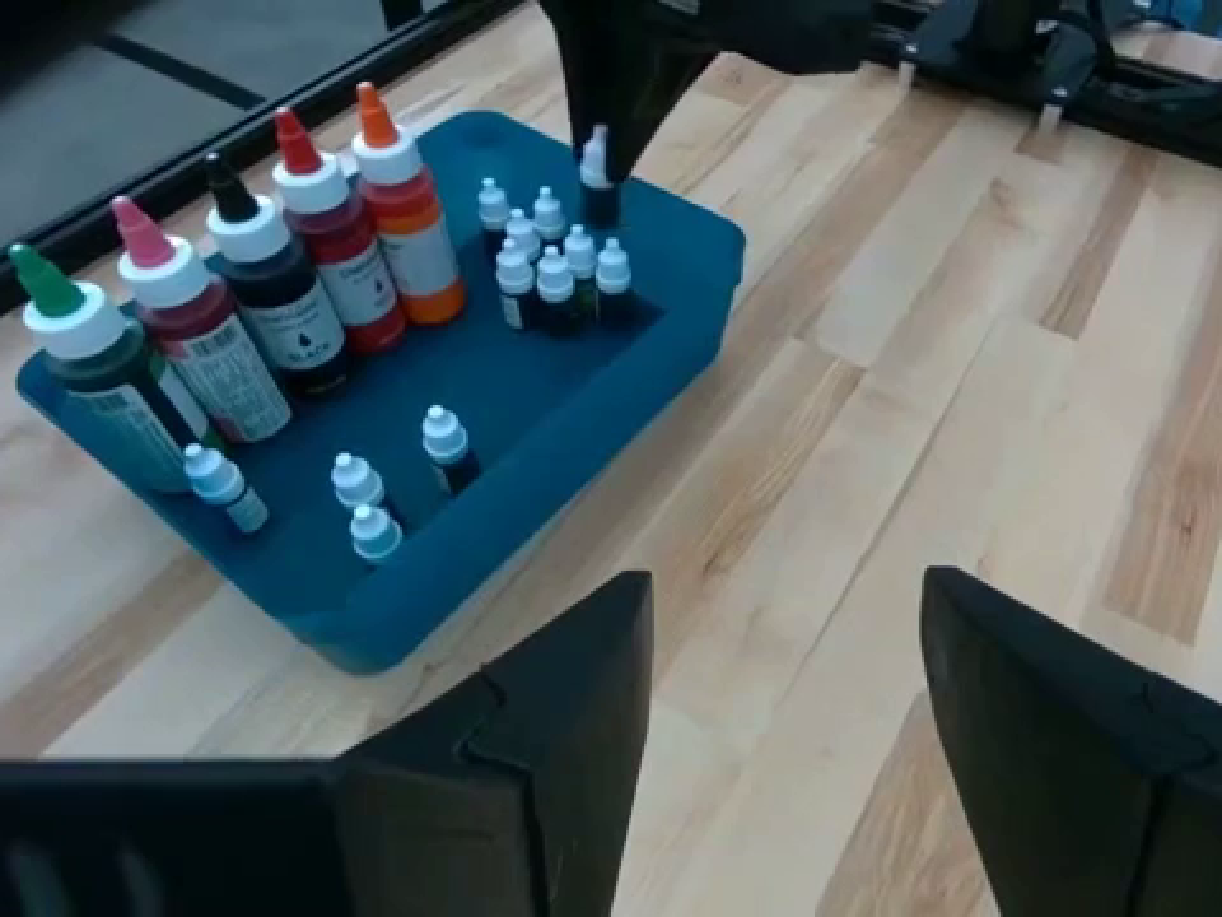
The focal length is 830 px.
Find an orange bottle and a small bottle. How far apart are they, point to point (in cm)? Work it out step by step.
Orange bottle: pixel (398, 187), depth: about 37.1 cm
Small bottle: pixel (222, 487), depth: about 32.7 cm
Difference across the image: about 14.5 cm
Depth difference = 37.1 - 32.7 = 4.4 cm
Distance = sqrt(difference across the image^2 + depth difference^2) = sqrt(14.5^2 + 4.4^2) = 15.2 cm
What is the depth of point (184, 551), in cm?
34.7
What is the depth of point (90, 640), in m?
0.323
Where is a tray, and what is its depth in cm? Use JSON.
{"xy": [523, 398], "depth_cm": 40.6}
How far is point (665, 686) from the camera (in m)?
0.319
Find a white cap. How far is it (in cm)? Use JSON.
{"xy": [360, 485], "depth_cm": 32.1}
